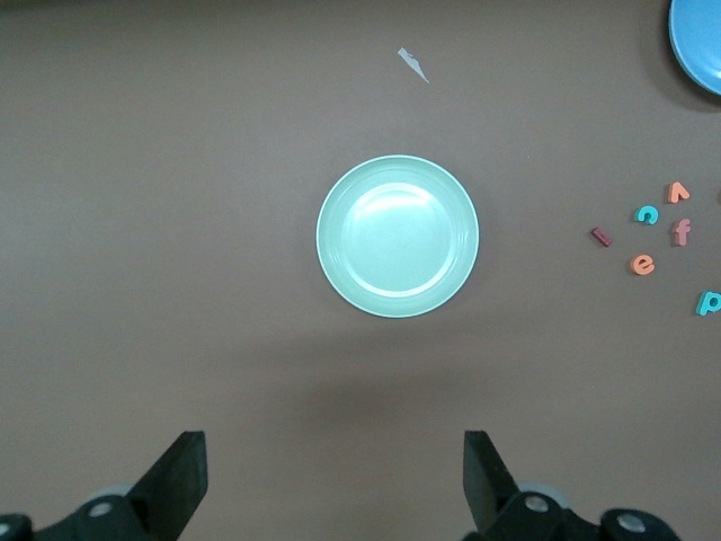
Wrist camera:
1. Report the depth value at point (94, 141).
That's 551 mm.
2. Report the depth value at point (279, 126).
That's 546 mm.
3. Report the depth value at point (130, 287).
That's 565 mm.
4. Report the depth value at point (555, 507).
That's 103 mm.
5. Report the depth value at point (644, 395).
That's 567 mm.
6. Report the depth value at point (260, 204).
That's 554 mm.
